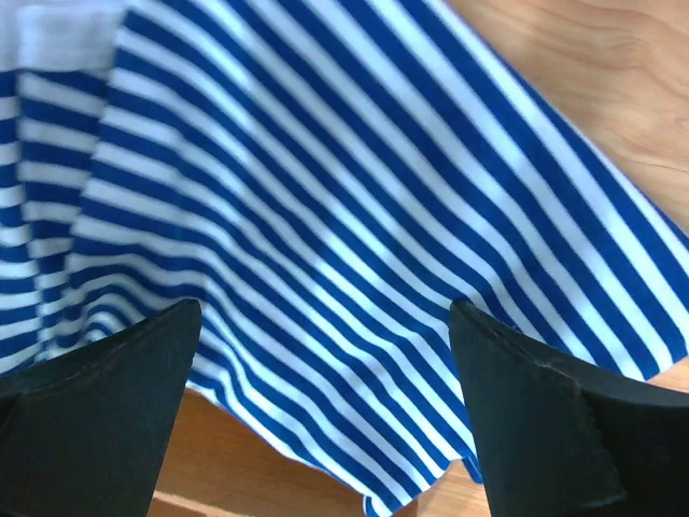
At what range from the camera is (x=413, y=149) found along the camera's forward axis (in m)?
0.116

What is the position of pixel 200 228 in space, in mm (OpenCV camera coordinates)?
(-46, -9, 136)

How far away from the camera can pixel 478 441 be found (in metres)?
0.119

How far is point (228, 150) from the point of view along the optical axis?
0.124 meters

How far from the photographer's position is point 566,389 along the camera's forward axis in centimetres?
7.3

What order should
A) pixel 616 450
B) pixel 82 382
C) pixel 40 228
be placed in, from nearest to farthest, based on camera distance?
pixel 616 450 → pixel 82 382 → pixel 40 228

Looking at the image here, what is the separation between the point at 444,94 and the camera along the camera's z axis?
0.359 ft

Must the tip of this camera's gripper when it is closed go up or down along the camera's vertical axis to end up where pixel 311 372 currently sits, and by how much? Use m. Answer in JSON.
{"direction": "down", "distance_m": 0.025}

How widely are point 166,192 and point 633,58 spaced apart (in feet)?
0.439

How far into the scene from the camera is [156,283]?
0.142 m

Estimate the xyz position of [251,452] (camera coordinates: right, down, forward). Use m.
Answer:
(-0.042, 0.091, 0.193)

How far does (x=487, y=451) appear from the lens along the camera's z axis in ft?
0.367

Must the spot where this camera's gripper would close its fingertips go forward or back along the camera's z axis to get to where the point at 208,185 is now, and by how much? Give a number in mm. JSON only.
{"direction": "back", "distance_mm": 20}

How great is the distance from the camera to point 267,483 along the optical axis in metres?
0.188

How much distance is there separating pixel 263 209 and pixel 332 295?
0.038 metres

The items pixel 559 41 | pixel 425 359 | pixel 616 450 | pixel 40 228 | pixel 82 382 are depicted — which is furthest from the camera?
pixel 425 359

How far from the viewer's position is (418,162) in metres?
0.117

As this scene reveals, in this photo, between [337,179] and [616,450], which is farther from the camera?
[337,179]

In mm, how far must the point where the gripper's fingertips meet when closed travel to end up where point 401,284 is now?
29

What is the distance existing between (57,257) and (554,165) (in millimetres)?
154

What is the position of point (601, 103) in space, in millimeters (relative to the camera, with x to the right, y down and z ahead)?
(71, -41, 113)

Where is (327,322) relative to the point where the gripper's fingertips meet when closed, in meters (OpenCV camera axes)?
(0.002, 0.005, 0.003)

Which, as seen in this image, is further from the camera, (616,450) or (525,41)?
(525,41)

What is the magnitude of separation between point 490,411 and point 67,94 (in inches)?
5.61

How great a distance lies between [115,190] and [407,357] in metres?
0.112

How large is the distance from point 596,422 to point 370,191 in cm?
8.1

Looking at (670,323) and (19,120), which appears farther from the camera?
(670,323)
